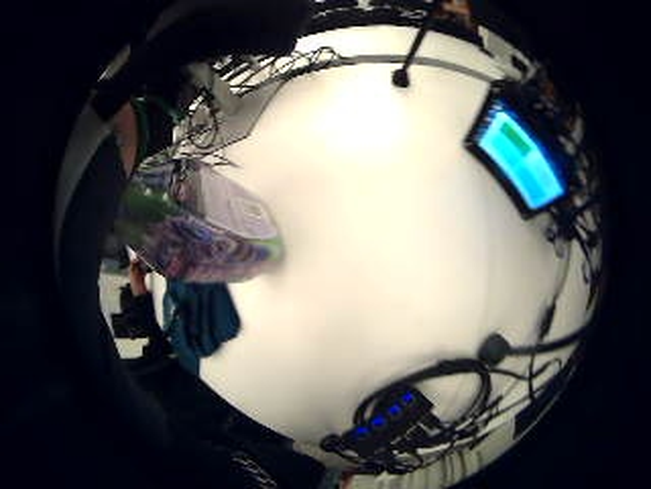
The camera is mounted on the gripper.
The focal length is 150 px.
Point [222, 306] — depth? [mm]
178
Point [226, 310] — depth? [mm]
177
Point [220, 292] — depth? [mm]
182
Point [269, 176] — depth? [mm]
199
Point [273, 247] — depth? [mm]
140
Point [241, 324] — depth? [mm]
181
